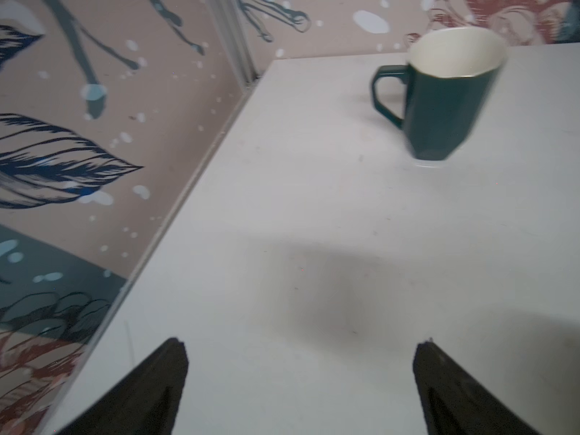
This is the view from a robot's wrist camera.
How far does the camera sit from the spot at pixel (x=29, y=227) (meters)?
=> 0.289 meters
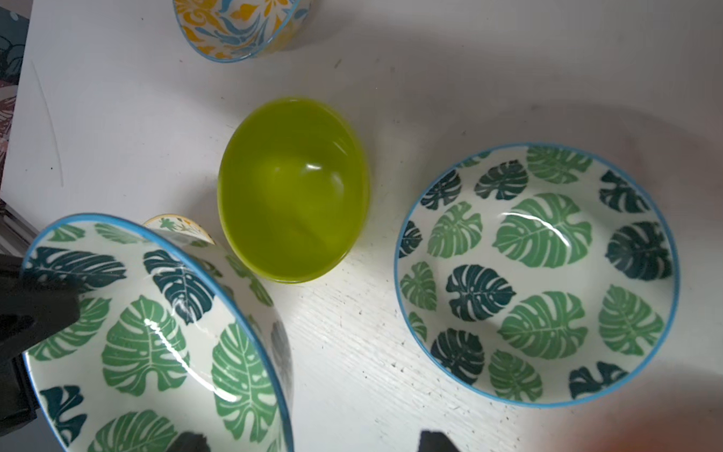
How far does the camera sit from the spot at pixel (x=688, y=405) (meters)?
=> 0.217 meters
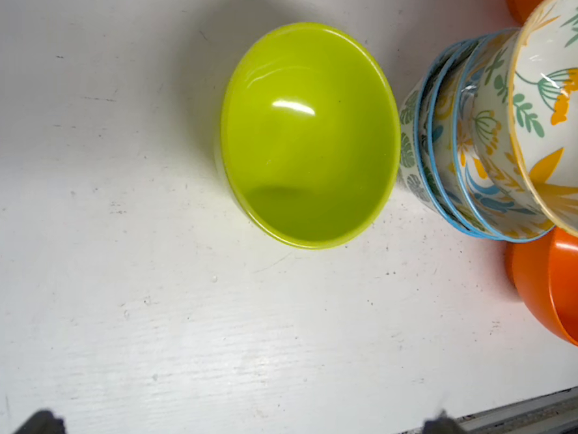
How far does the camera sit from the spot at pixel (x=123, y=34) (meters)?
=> 0.229 meters
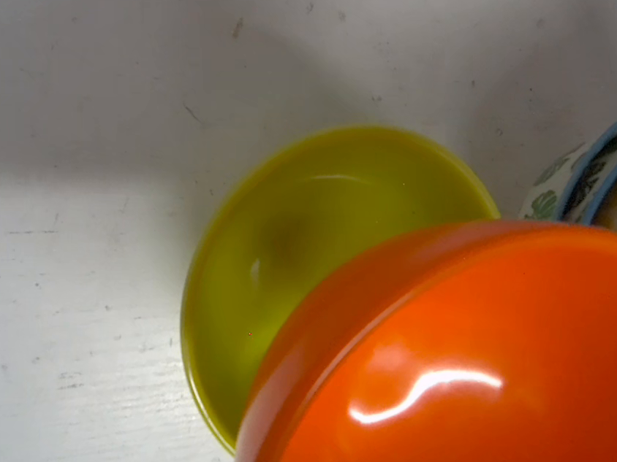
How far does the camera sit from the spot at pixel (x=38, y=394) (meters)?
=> 0.179 meters
